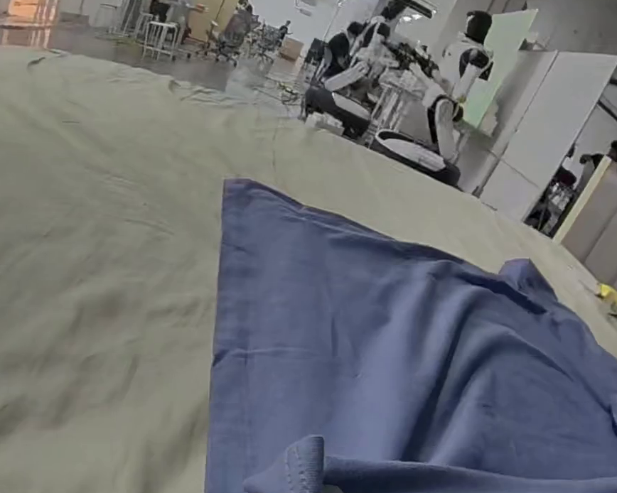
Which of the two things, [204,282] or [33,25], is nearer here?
[204,282]

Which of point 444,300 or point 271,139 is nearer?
point 444,300

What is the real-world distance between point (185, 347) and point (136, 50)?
5683 millimetres

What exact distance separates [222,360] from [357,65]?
4.264m

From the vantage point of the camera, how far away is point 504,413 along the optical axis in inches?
11.43

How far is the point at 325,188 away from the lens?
2.074ft

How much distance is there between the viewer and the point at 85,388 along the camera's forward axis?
18.5 centimetres

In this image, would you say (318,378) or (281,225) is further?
(281,225)

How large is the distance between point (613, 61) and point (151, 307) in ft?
11.098

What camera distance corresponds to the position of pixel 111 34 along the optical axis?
523.0 centimetres

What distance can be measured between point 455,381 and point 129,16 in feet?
23.804

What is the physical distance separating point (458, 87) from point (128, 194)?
9.634 feet

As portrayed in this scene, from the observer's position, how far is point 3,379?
6.49 inches

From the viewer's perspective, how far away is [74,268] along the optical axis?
0.258 meters

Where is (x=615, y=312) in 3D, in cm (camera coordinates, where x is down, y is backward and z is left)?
(14.5, -88.2, -82.9)

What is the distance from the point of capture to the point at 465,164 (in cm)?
426.0

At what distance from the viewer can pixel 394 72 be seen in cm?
358.0

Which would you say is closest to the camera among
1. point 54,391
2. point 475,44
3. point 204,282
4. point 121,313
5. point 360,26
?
point 54,391

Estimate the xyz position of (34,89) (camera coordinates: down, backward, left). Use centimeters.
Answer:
(-29.0, -56.6, 46.1)

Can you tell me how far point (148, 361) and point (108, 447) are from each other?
6.2 cm

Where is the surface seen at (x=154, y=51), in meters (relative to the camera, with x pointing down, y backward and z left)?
(-2.590, -4.683, 1.939)

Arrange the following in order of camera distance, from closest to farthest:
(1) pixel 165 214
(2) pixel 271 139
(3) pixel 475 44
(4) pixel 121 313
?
(4) pixel 121 313 → (1) pixel 165 214 → (2) pixel 271 139 → (3) pixel 475 44

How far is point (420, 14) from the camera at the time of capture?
645.2cm
